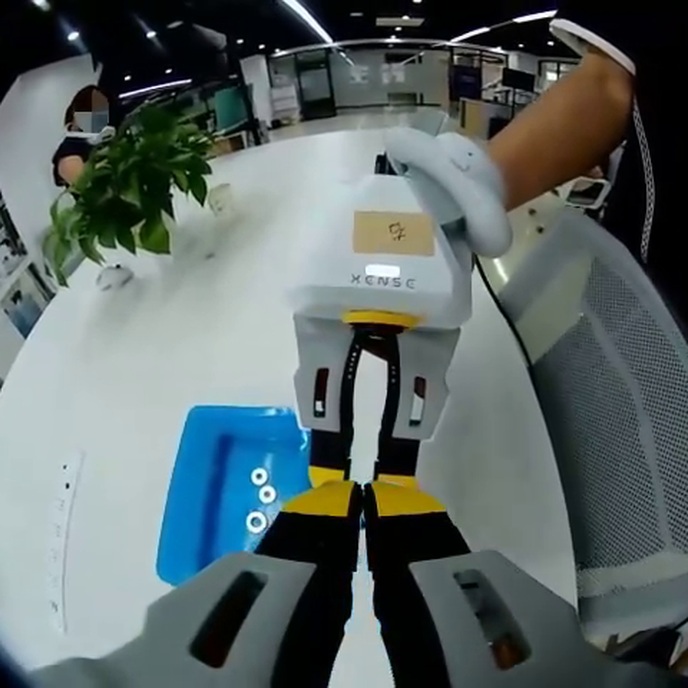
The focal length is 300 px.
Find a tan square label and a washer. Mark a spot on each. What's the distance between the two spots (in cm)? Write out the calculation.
Tan square label: at (380, 232), depth ≈ 9.1 cm
Washer: at (257, 522), depth ≈ 22.3 cm
Difference across the image ≈ 21.5 cm
Depth difference = 22.3 - 9.1 = 13.2 cm
Total distance = sqrt(difference across the image^2 + depth difference^2) = sqrt(21.5^2 + 13.2^2) = 25.2 cm
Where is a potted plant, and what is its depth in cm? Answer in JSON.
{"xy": [158, 154], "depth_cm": 34.6}
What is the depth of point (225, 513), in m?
0.227
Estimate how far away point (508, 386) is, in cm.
29.5
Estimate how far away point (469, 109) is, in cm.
375.0
